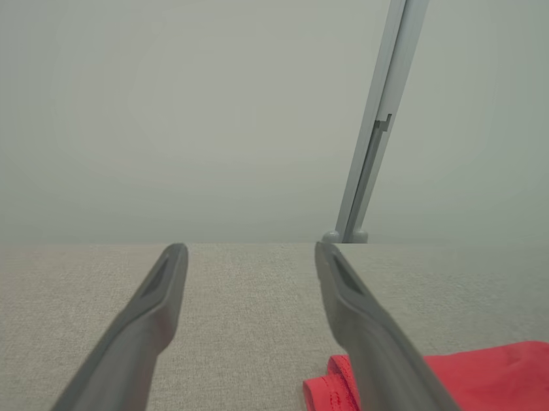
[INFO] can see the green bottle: No.
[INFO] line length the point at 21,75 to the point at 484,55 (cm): 84.2
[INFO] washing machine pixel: No washing machine visible.
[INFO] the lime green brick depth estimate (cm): Can't see any lime green brick.
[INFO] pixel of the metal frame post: 377,124
